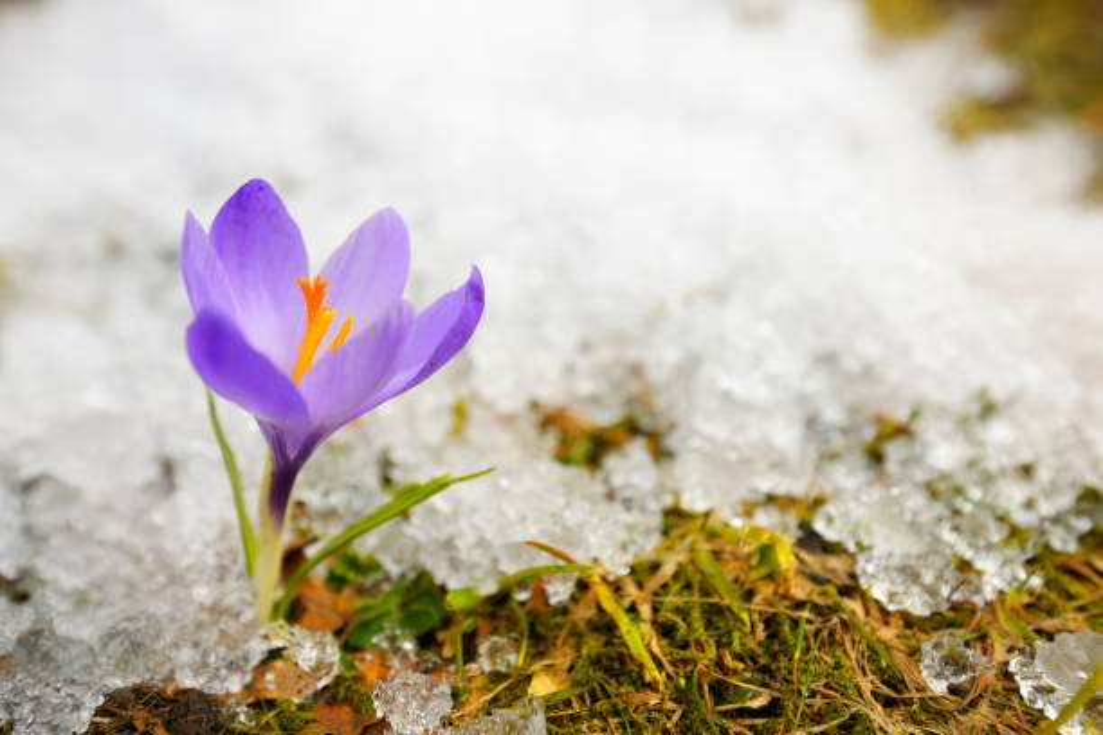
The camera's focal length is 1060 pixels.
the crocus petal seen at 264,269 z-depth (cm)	17.3
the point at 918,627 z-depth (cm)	20.6
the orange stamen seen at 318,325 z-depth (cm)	16.7
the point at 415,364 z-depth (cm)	17.1
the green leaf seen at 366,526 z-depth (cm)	18.7
